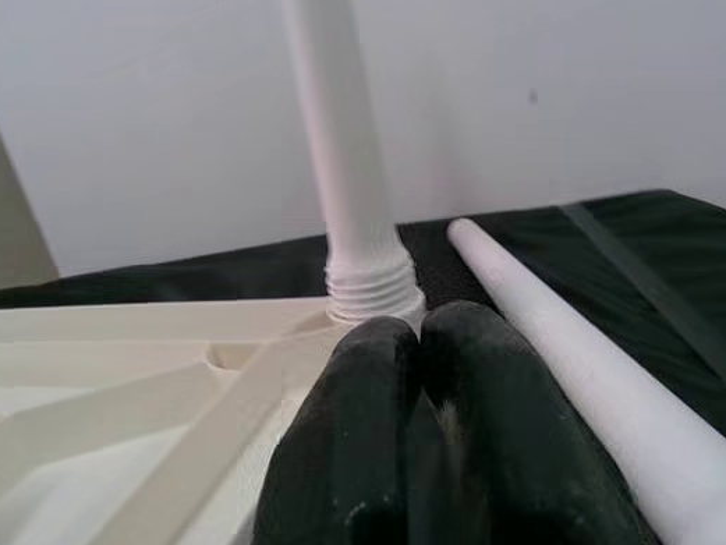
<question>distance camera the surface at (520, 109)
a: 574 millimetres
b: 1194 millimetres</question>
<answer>a</answer>
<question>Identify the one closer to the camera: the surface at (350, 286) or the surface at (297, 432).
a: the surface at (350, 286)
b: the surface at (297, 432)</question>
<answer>b</answer>
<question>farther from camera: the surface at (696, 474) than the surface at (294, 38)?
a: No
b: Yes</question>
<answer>a</answer>
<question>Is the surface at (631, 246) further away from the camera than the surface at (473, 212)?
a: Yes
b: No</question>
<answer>b</answer>
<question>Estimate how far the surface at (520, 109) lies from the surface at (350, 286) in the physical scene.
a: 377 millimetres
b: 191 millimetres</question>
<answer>a</answer>
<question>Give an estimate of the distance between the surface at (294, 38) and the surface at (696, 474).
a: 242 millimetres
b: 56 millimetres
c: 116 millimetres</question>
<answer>a</answer>
